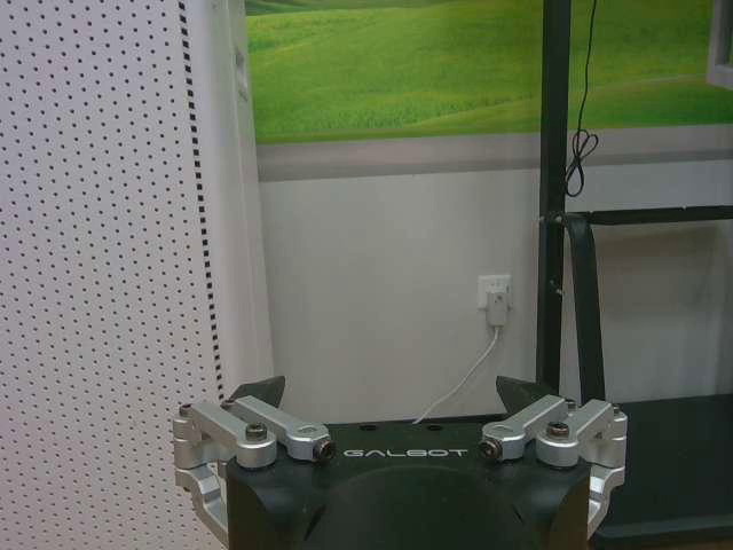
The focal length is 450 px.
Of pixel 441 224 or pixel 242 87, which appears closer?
pixel 242 87

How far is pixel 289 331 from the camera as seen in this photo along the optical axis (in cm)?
111.4

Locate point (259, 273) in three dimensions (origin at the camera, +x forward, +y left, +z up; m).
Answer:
(0.790, 0.190, 0.012)

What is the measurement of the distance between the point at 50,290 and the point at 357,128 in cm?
70.9

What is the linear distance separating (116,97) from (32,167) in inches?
5.17

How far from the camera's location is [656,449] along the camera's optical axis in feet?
3.06

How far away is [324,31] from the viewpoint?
39.44 inches

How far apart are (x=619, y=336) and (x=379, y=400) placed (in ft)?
2.09

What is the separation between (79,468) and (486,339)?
2.875 ft

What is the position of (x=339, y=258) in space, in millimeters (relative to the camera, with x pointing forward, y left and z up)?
(1089, 68, 53)

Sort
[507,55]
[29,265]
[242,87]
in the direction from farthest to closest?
[507,55] > [242,87] > [29,265]

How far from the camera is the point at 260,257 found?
821mm

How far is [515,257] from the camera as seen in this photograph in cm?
110.5

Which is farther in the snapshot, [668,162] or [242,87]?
[668,162]

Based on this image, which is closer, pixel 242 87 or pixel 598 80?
pixel 242 87

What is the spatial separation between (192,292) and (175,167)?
0.15 m

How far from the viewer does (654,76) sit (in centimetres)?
104.4

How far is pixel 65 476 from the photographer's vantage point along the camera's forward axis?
0.60 metres

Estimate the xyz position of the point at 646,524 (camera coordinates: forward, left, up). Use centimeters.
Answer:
(73.8, -46.0, -40.3)

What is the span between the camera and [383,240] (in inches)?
42.75

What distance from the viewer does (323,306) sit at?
110.7 centimetres

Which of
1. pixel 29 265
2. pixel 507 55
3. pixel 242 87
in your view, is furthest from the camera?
pixel 507 55

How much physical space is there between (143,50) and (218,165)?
14.8 centimetres
